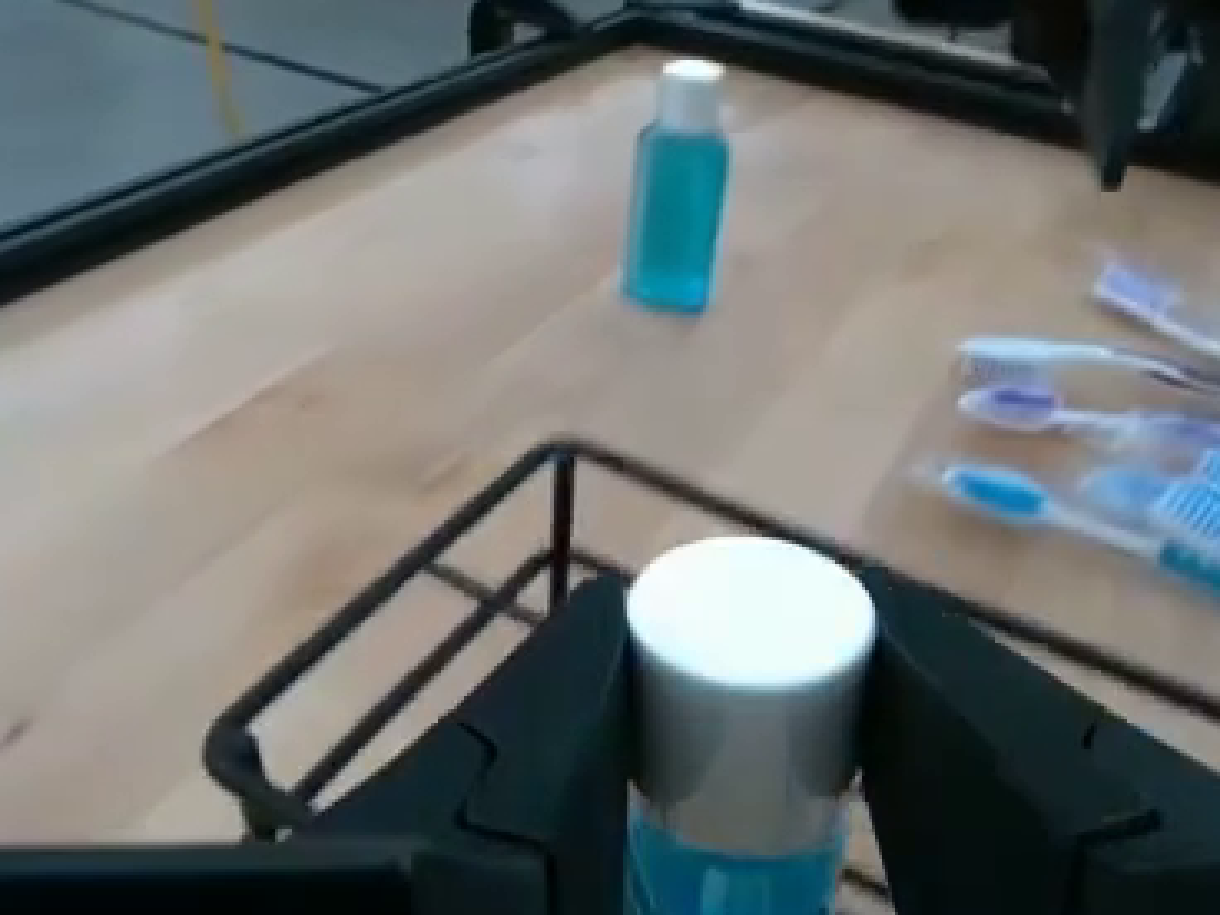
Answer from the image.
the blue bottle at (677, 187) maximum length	91 millimetres.
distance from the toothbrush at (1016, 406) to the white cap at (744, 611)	290 millimetres.
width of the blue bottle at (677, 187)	34 millimetres.
